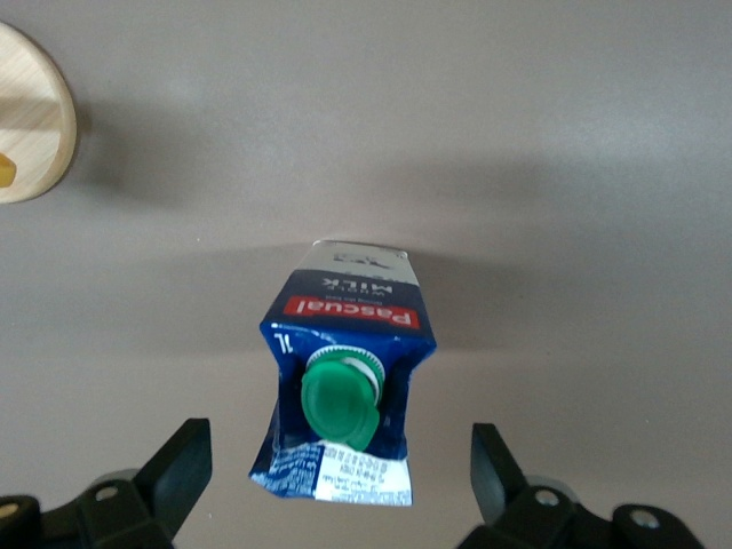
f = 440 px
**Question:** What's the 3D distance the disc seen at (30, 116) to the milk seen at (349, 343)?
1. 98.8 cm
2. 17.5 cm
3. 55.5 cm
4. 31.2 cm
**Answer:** 4. 31.2 cm

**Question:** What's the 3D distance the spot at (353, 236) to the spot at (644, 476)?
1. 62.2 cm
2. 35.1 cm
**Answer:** 2. 35.1 cm

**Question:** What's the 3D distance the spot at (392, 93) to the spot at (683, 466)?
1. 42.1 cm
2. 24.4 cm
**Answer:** 1. 42.1 cm

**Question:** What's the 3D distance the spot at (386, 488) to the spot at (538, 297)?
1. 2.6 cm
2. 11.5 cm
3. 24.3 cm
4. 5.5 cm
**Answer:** 3. 24.3 cm

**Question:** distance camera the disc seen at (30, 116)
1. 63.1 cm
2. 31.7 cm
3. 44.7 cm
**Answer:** 2. 31.7 cm

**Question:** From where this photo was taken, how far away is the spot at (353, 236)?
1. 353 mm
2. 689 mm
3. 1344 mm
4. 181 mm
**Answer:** 1. 353 mm

